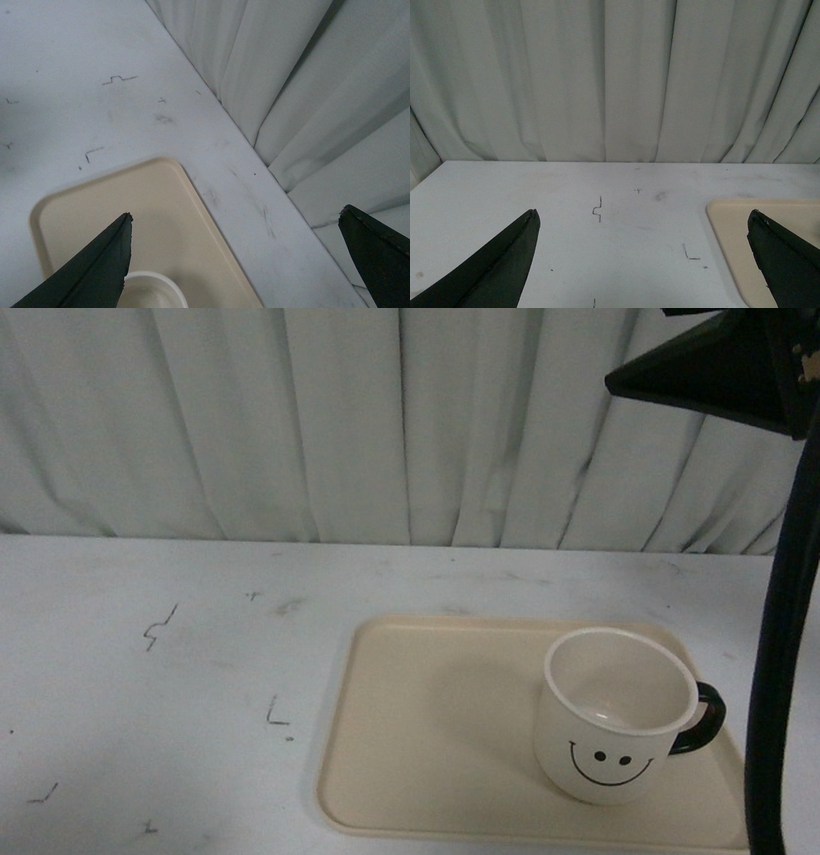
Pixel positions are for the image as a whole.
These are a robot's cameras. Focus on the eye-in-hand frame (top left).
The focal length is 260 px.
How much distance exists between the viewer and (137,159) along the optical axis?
0.425 m

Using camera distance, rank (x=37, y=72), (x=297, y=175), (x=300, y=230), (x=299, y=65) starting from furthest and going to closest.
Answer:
(x=37, y=72) → (x=300, y=230) → (x=297, y=175) → (x=299, y=65)

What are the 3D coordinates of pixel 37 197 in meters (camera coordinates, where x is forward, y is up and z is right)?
(0.348, -0.055, -0.230)

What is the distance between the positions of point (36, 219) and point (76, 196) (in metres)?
0.054

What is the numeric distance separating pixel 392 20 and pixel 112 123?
0.400 m

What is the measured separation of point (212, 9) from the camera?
429mm

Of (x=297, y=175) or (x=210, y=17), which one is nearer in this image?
(x=297, y=175)

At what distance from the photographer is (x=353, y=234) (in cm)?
8.2

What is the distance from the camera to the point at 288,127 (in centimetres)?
38.3

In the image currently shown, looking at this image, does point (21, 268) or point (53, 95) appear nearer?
point (21, 268)

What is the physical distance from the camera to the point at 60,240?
32.6 centimetres

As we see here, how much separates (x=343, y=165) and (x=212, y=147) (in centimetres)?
23.5

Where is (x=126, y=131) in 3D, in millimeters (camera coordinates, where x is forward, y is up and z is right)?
(448, 46, -139)

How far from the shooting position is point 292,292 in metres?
0.371

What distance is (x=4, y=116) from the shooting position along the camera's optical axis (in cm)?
40.0

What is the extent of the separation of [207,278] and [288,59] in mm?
309

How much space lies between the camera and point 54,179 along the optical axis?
367 millimetres
